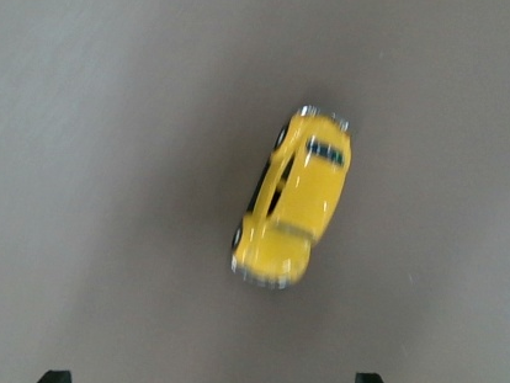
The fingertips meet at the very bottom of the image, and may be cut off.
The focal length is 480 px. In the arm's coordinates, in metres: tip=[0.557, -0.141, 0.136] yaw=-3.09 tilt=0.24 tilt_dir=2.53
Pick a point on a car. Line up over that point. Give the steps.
Car: pixel (291, 196)
Going straight down, the gripper lands at: (184, 249)
Offset right in the picture: about 0.059 m
Offset up in the picture: about 0.038 m
Picture right, in the arm's axes = (cos(yaw), sin(yaw)) = (cos(-3.09), sin(-3.09)) = (-0.999, -0.052)
Picture up, in the arm's axes = (-sin(yaw), cos(yaw)) = (0.052, -0.999)
Move = offset right * picture right + offset up * picture up = 0.059 * (-0.999, -0.052) + 0.038 * (0.052, -0.999) = (-0.057, -0.041) m
New position = tip + move = (0.557, -0.141) + (-0.057, -0.041) = (0.500, -0.182) m
Length of the move = sqrt((-0.057)^2 + (-0.041)^2) = 0.070 m
Lined up before the move (within 0.02 m)? 0.070 >= 0.02, so no
